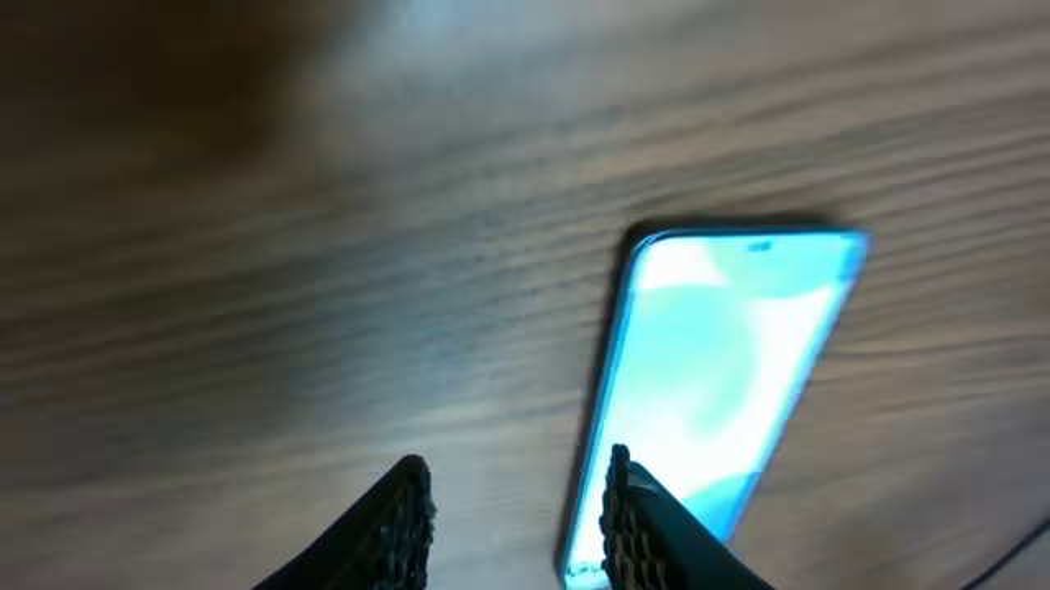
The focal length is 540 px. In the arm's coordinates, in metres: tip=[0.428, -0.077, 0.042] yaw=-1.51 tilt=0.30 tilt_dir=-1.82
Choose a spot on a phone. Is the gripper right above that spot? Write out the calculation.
Phone: at (730, 294)
Spot straight below the gripper: (465, 324)
Error right in the picture ~ 0.073 m
Error up in the picture ~ 0.002 m
Picture right, in the arm's axes = (cos(yaw), sin(yaw)) = (cos(-1.51), sin(-1.51)) = (0.061, -0.998)
Picture up, in the arm's axes = (-sin(yaw), cos(yaw)) = (0.998, 0.061)
Move = error right * picture right + error up * picture up = 0.073 * (0.061, -0.998) + 0.002 * (0.998, 0.061) = (0.006, -0.073) m
Target = tip + move = (0.428, -0.077) + (0.006, -0.073) = (0.434, -0.150) m
Length of the move = sqrt(0.006**2 + (-0.073)**2) = 0.073 m
Lined up (within 0.02 m)? 0.073 >= 0.02, so no
